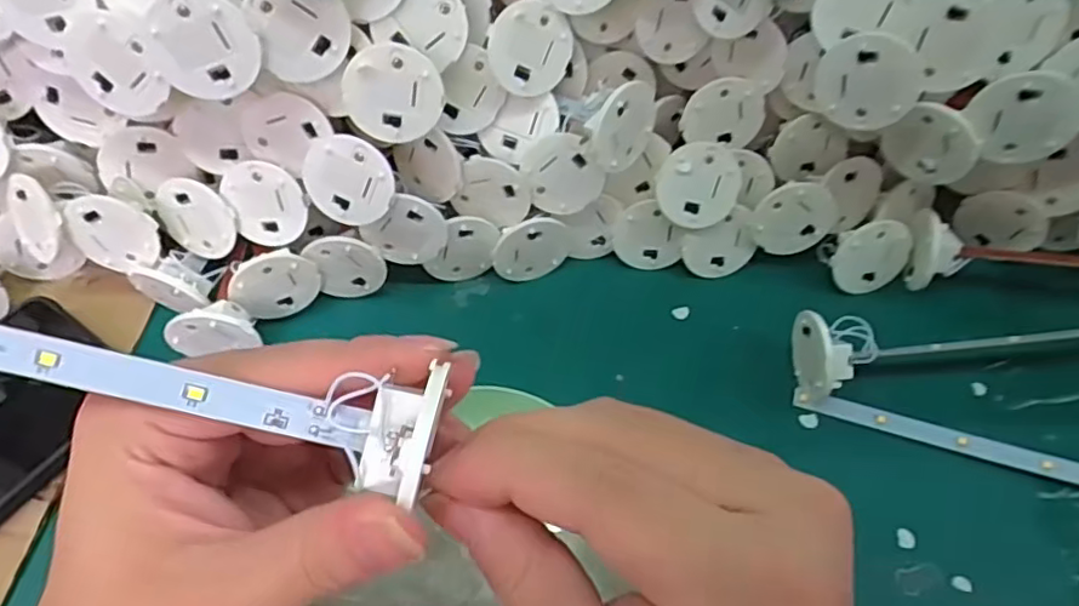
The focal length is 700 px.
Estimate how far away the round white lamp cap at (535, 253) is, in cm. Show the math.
Endpoints: (493, 249), (570, 249)
Real size ≈ 3.7 cm
Size in the image = 570 − 493 = 77 px
Distance = focal length × real size / size in the image = 700 × 3.7 / 77 = 33.6 cm
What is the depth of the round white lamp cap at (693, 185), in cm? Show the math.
Endpoints: (654, 185), (742, 184)
Real size ≈ 4.0 cm
Size in the image = √((742 − 654)² + (185 − 184)²) = 88 px
Distance = focal length × real size / size in the image = 700 × 4.0 / 88 = 31.8 cm
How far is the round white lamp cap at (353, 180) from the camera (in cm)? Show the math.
Endpoints: (301, 180), (395, 180)
Real size ≈ 3.9 cm
Size in the image = 395 − 301 = 94 px
Distance = focal length × real size / size in the image = 700 × 3.9 / 94 = 29.0 cm
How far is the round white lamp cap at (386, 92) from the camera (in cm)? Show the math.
Endpoints: (341, 91), (444, 91)
Real size ≈ 4.1 cm
Size in the image = 444 − 341 = 103 px
Distance = focal length × real size / size in the image = 700 × 4.1 / 103 = 27.9 cm
